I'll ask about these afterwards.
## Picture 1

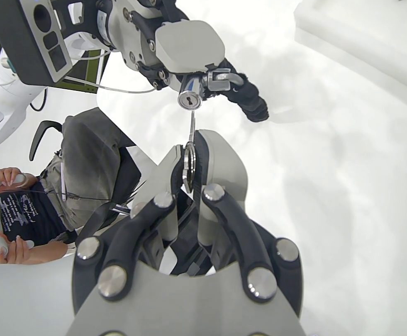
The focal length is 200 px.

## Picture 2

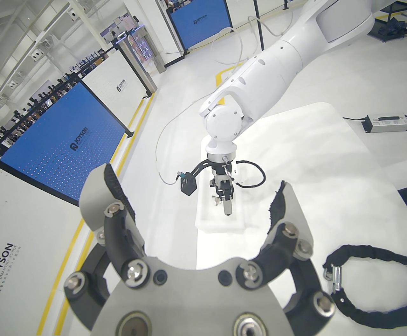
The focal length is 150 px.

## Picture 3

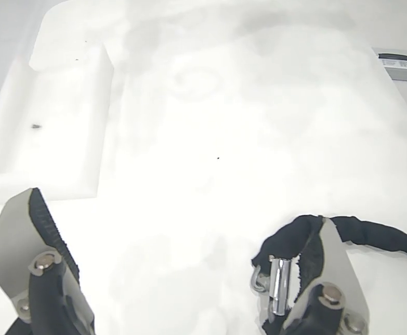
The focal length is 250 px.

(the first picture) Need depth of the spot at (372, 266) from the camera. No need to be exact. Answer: 14 in
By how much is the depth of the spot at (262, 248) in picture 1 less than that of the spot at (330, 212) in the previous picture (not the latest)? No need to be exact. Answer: 13 in
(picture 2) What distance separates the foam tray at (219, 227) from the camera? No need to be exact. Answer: 19 in
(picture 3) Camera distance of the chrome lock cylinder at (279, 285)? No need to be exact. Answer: 9 in
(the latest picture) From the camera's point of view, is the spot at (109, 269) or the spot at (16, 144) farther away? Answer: the spot at (16, 144)
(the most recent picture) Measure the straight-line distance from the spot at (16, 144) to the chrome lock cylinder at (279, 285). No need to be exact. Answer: 15 in
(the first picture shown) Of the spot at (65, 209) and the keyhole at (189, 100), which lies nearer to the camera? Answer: the keyhole at (189, 100)
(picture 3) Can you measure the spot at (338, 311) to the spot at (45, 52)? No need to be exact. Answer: 24 in
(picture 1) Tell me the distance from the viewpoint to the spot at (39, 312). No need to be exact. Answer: 10 in
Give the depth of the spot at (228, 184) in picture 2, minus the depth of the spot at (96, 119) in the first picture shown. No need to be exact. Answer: -10 in
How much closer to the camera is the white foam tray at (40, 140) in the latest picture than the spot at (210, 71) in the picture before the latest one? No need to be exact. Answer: 103 in
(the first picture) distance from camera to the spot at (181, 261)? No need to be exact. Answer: 34 in
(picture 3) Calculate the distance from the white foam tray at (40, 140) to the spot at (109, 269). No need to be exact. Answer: 9 in
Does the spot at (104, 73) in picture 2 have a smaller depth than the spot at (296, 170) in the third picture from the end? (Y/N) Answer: N
